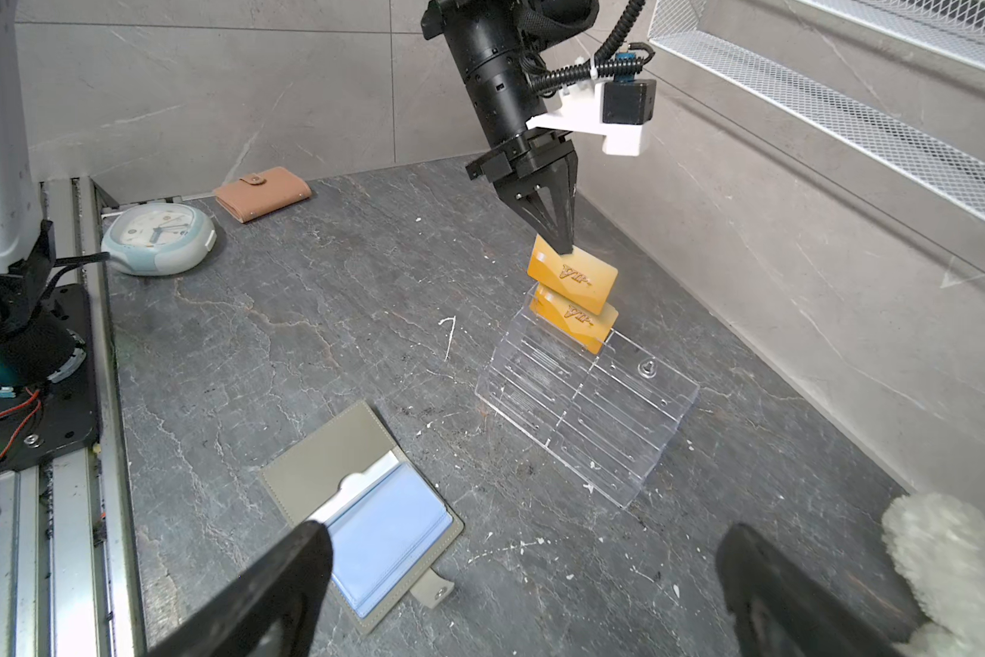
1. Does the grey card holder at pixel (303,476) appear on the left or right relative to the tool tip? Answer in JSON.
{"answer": "left"}
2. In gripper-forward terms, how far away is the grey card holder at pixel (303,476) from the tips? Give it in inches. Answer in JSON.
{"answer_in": 7.8}
